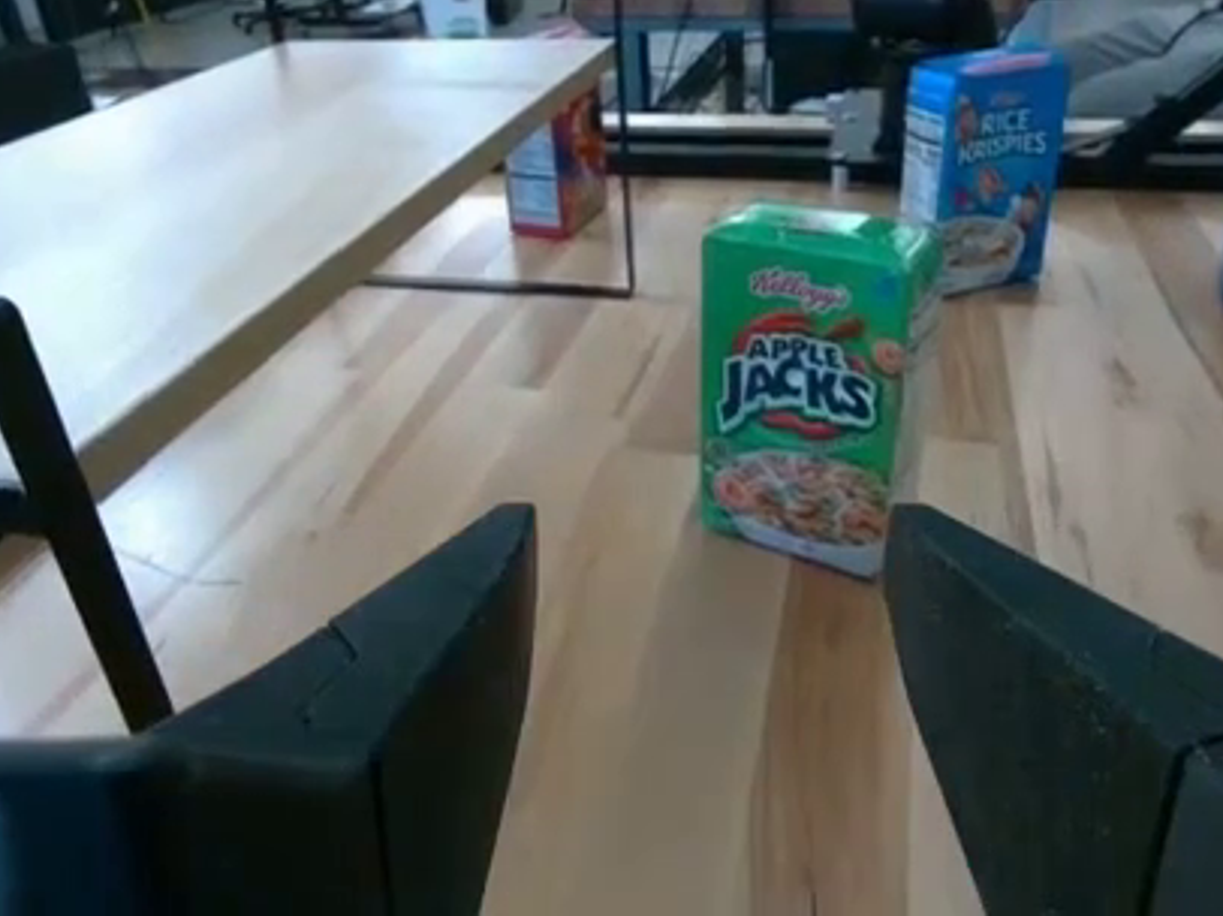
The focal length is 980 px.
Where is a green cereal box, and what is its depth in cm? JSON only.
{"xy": [820, 278], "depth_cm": 30.7}
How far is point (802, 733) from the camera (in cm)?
29.5
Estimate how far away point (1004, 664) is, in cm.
7.9
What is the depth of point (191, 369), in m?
0.212
